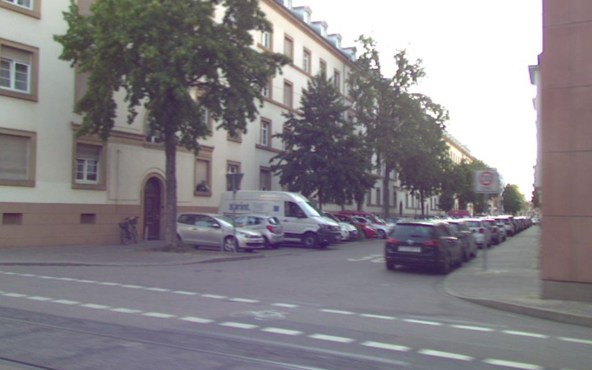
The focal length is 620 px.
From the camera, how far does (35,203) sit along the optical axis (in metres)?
23.3

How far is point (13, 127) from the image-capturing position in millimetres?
22525

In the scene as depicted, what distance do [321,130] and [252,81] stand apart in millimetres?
15775

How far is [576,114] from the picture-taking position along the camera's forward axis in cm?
1068

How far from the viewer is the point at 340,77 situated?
55.9m

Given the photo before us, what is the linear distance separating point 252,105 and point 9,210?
970cm

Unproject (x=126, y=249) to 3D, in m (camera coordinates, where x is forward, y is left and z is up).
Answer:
(24.30, 6.74, -2.50)

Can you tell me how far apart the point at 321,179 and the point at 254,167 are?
16.0 ft

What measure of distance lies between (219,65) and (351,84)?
99.2 feet

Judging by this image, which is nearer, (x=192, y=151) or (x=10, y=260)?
(x=10, y=260)

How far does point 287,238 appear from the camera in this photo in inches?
1111

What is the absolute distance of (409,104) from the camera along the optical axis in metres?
51.9

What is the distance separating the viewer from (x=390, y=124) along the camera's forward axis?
168 ft

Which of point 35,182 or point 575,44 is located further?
point 35,182

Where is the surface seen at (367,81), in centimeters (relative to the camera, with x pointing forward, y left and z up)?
(6316, -717, 1027)

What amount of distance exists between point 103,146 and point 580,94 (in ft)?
52.8

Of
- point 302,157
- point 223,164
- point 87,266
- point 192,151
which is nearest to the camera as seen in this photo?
point 87,266

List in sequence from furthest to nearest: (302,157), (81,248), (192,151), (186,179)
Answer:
1. (302,157)
2. (186,179)
3. (192,151)
4. (81,248)

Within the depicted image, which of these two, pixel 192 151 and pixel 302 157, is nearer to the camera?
pixel 192 151

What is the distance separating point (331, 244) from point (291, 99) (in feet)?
62.0

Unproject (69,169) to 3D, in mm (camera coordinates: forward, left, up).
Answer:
(24635, 9162, 612)

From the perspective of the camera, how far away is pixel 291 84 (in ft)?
147

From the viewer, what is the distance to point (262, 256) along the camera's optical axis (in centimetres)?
2412
